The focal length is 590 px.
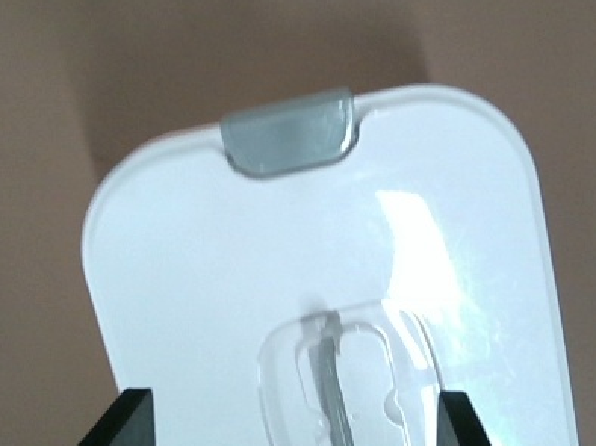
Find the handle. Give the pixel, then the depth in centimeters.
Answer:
(342,430), 32.0 centimeters

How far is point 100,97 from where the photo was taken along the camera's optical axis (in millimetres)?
439

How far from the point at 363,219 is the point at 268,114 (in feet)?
0.23

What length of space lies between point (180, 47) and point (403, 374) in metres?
0.28

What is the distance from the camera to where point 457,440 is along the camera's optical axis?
127 mm

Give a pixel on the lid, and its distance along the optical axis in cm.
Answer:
(204, 263), 30.1 cm

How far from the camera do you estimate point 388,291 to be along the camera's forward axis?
303mm

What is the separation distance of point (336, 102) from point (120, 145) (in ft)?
0.75

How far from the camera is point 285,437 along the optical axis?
32.3 cm

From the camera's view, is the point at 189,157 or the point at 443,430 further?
the point at 189,157

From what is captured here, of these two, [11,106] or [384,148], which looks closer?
[384,148]

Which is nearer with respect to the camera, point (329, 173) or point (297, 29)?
point (329, 173)

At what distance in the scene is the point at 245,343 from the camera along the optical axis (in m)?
0.31

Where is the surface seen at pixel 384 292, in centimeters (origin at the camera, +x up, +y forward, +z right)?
(-3.6, 30.3, 4.5)

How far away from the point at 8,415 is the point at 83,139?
0.772 ft

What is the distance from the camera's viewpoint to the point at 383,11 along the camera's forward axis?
1.383 ft

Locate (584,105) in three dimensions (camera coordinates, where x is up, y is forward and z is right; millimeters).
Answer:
(90, 431, 218)

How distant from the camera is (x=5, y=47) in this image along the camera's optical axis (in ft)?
1.42

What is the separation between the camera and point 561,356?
12.28 inches
